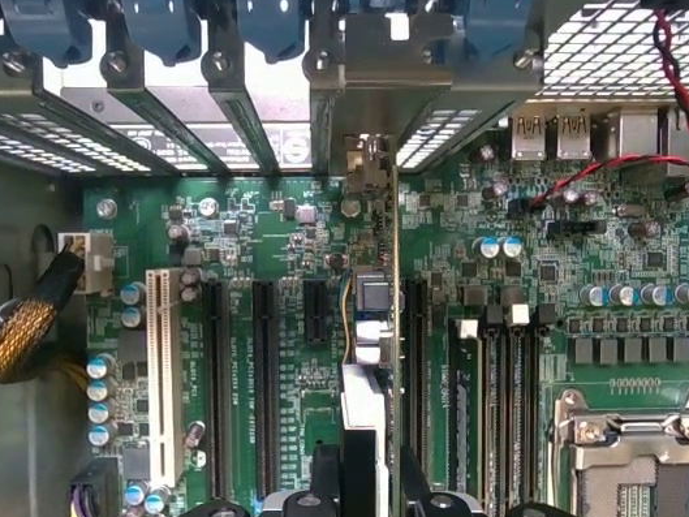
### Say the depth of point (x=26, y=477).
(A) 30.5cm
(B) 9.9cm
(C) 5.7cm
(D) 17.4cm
D

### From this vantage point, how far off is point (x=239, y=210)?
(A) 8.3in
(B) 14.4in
A

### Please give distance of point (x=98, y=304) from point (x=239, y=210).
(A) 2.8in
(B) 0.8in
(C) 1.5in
A

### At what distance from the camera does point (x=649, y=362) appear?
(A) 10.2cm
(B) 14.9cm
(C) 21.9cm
C

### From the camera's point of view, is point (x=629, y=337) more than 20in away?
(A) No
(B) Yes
A

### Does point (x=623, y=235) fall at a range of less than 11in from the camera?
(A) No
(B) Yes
B

